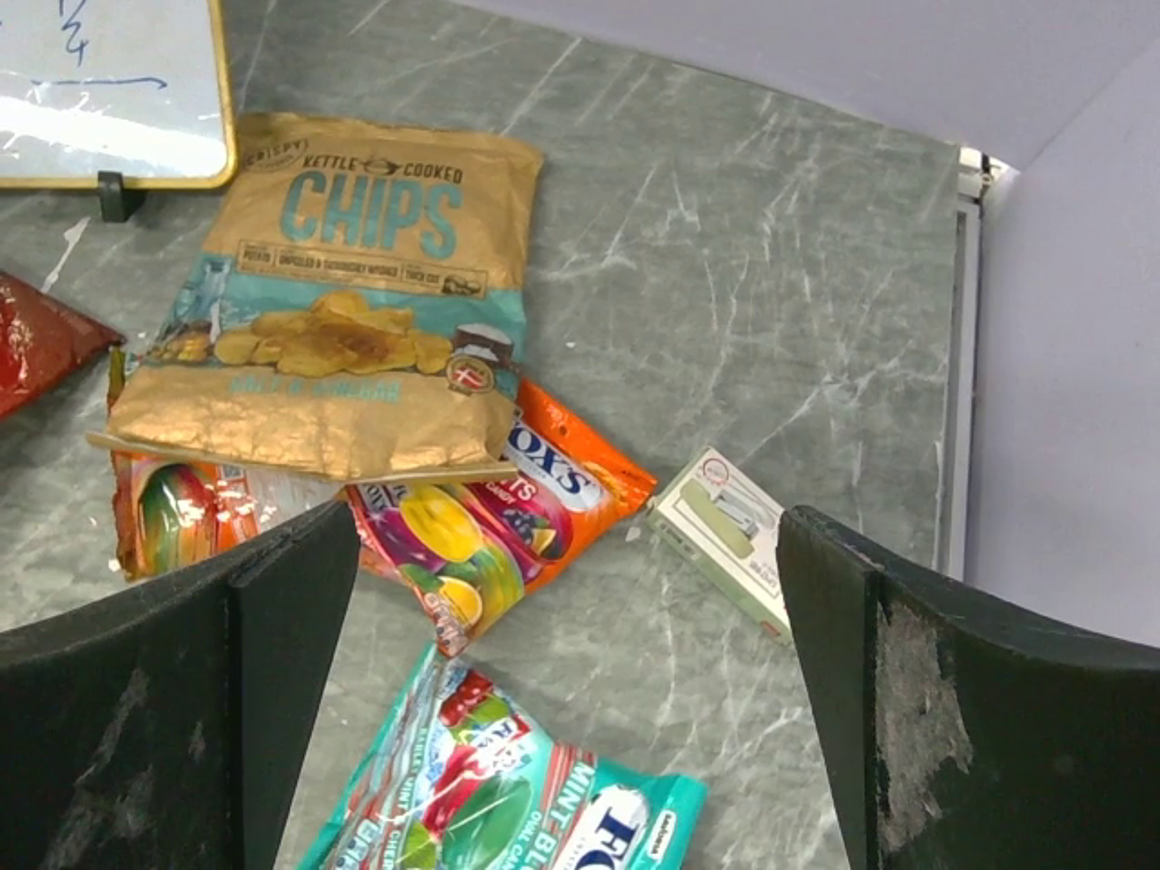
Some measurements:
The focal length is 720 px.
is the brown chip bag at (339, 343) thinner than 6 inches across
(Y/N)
N
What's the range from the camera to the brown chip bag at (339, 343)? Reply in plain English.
Its depth is about 16 inches.
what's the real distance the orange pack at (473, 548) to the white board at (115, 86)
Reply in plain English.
Around 15 inches, point to point.
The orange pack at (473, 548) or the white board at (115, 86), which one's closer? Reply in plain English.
The orange pack, it seems.
